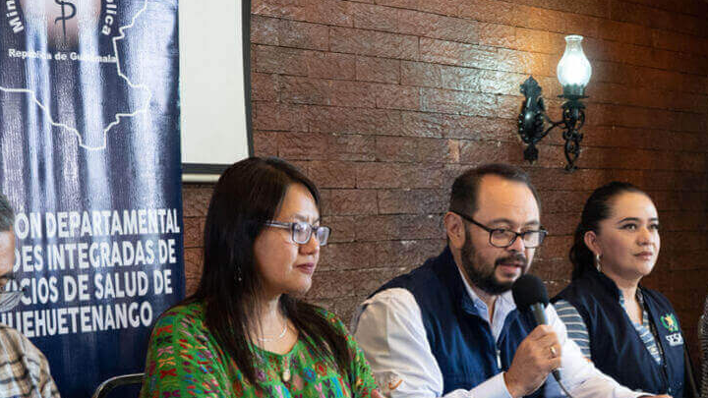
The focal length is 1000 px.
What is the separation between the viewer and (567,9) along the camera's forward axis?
4718 millimetres

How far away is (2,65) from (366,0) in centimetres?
152

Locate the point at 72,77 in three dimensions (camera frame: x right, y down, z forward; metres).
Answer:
(-0.84, -0.36, 3.10)

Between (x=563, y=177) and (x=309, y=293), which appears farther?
(x=563, y=177)

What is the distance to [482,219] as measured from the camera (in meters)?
2.50

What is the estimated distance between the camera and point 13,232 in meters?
1.91

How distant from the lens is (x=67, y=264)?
3.06 meters

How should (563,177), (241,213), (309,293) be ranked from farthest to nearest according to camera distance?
(563,177) → (309,293) → (241,213)

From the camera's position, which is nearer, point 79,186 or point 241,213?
point 241,213

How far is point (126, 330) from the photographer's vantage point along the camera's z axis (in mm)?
3184

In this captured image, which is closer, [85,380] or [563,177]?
[85,380]

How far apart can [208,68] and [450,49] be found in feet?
3.92

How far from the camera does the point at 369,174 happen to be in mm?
3952

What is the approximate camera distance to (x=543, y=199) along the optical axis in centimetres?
453

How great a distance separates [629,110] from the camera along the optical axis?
4.96 m

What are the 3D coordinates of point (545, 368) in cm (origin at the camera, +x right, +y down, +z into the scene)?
(39, 35, 202)

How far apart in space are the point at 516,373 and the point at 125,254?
1542 millimetres

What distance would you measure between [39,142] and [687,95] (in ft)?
11.5

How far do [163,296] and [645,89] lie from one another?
2877 mm

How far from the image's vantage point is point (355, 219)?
12.8 ft

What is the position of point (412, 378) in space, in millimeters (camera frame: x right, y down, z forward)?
(138, 424, 2343)

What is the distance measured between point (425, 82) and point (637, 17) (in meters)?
1.50

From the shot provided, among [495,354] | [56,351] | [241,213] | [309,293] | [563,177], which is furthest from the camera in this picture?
[563,177]
